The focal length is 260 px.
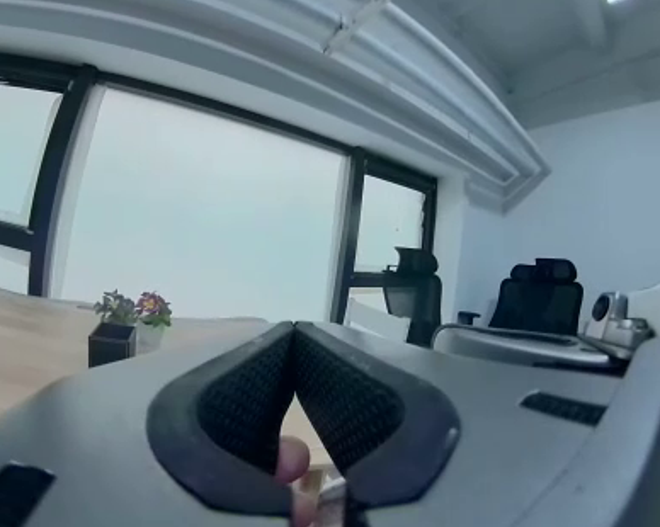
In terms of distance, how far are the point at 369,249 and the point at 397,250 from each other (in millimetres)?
416

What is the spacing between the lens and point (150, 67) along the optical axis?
0.73 metres

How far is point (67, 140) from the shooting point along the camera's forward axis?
68.3 cm

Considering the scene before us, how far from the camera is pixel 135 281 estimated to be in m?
1.06

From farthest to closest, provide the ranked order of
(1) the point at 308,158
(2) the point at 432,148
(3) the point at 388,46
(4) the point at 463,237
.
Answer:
1. (4) the point at 463,237
2. (2) the point at 432,148
3. (1) the point at 308,158
4. (3) the point at 388,46

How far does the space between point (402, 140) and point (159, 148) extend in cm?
142.6

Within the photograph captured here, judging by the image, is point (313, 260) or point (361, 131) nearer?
point (361, 131)

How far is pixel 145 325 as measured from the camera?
61.5 centimetres

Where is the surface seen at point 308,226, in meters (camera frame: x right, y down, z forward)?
(-0.127, -0.220, 1.553)

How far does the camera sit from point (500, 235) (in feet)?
8.13

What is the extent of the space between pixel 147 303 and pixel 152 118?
985 mm

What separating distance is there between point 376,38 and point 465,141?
125.6 cm

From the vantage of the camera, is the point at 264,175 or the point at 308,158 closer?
the point at 264,175

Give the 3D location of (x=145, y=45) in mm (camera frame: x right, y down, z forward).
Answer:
(-734, -856, 617)

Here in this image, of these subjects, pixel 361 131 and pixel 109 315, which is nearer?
pixel 109 315

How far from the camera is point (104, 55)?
1.951 ft

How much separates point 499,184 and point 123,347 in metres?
3.12

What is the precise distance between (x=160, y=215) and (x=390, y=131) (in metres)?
1.39

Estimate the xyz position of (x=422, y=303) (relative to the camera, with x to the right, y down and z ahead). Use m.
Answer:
(0.528, 0.237, 1.495)

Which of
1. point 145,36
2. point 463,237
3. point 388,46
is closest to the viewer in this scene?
point 145,36

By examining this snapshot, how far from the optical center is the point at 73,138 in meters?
0.72

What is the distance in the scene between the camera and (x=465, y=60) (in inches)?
70.82

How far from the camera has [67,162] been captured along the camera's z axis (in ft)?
2.40
